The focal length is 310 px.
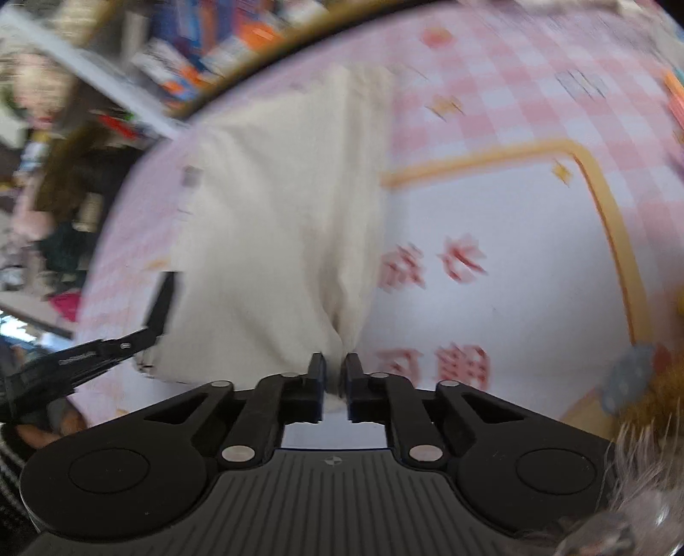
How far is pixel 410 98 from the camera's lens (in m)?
0.243

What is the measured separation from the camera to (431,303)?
174mm

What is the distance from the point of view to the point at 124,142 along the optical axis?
0.697 metres

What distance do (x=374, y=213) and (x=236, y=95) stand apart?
16.95 inches

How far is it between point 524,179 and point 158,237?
435 mm

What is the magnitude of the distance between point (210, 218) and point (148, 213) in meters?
0.258

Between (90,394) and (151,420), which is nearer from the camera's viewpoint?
(151,420)

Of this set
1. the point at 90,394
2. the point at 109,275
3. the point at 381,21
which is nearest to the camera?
the point at 381,21

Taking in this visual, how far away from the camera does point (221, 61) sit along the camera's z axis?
44.5cm

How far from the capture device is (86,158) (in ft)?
1.926

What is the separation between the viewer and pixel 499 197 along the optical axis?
0.173m

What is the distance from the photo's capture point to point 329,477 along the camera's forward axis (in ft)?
0.167

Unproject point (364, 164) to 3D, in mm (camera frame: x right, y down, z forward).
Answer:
(23, -83, 210)

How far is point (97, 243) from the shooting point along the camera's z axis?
1.998ft

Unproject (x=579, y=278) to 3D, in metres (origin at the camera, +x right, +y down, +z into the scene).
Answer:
(0.133, -0.003, 0.132)

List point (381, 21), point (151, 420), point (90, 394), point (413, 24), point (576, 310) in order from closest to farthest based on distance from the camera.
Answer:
point (151, 420) → point (576, 310) → point (413, 24) → point (381, 21) → point (90, 394)

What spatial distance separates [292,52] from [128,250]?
0.429m

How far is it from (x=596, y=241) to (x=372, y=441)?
0.169m

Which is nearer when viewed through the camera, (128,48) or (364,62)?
(364,62)

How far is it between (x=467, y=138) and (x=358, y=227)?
10.7 cm

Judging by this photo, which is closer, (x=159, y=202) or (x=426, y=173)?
(x=426, y=173)

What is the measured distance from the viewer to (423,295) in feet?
0.585

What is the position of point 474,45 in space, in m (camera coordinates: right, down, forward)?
(0.145, -0.240, 0.229)
